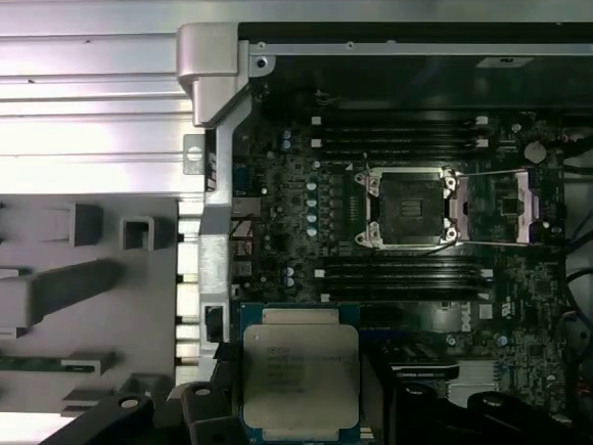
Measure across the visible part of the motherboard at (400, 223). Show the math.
True size: about 22.1 cm
Endpoints: (396, 363), (405, 110)
Size in the image = sqrt((405 - 396)^2 + (363 - 110)^2) = 253 px
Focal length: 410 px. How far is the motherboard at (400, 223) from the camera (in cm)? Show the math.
Distance from the camera = focal length * true size / size in the image = 410 * 22.1 / 253 = 35.8 cm
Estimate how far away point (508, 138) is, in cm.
37.4
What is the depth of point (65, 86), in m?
0.40
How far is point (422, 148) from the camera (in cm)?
37.3
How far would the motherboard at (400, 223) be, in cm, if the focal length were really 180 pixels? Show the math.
Distance from the camera = focal length * true size / size in the image = 180 * 22.1 / 253 = 15.7 cm
